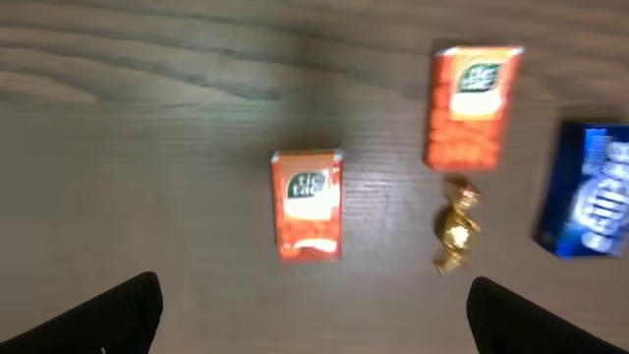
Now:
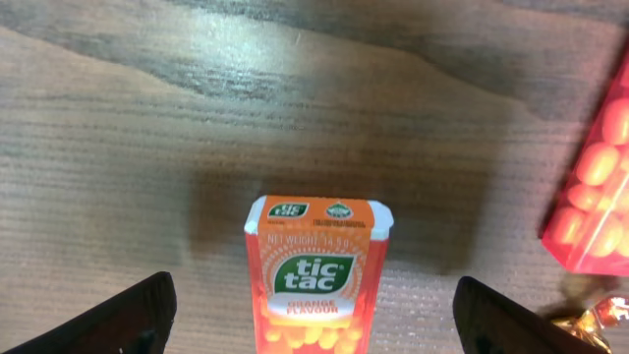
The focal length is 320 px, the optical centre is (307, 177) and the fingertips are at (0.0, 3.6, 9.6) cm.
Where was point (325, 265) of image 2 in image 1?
[312, 178]
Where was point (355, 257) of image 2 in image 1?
[327, 170]
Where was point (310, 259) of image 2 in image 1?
[305, 174]
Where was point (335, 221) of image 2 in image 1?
[315, 154]
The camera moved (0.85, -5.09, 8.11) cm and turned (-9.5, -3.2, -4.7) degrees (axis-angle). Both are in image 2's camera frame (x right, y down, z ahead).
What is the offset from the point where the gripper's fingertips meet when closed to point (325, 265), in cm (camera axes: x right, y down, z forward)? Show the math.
In image 1: (312, 178)
Lens distortion: small
Corrected for the turn = (312, 178) rotated by (9.5, 3.2, 4.7) degrees = (332, 126)
Parallax in y = 126 − 265 = -139 px
Pixels from centre = 126 − 177 = -51 px
Depth = (focal length × move down − pixels from centre × move ahead) ÷ parallax = (320 × (-5.09) − (-51) × 8.11) ÷ (-139) = (-1628.8 − (-413.61)) ÷ (-139) = -1215.19 ÷ (-139) = 8.7 cm
Right of the camera = (x − centre x) × depth ÷ focal length = (325 − 307) × 8.7 ÷ 320 = 0.5 cm
Down from the camera = (y − centre y) × depth ÷ focal length = (265 − 177) × 8.7 ÷ 320 = 2.4 cm
Offset = (right, down, depth) − fingertips = (0.5, 2.4, 8.7) − (0.0, 3.6, 9.6) = (0.5, -1.2, -0.9) cm
If I closed now, would that point be between the fingertips? maybe
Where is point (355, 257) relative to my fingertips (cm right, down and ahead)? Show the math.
In image 1: (327, 170)
Lens distortion: small
Corrected for the turn = (327, 170) rotated by (9.5, 3.2, 4.7) degrees = (348, 119)
Parallax in y = 119 − 257 = -138 px
Pixels from centre = 119 − 177 = -58 px
Depth = (focal length × move down − pixels from centre × move ahead) ÷ parallax = (320 × (-5.09) − (-58) × 8.11) ÷ (-138) = (-1628.8 − (-470.38)) ÷ (-138) = -1158.42 ÷ (-138) = 8.4 cm
Right of the camera = (x − centre x) × depth ÷ focal length = (355 − 307) × 8.4 ÷ 320 = 1.3 cm
Down from the camera = (y − centre y) × depth ÷ focal length = (257 − 177) × 8.4 ÷ 320 = 2.1 cm
Offset = (right, down, depth) − fingertips = (1.3, 2.1, 8.4) − (0.0, 3.6, 9.6) = (1.3, -1.5, -1.2) cm
If I closed now, would that point be between the fingertips? no
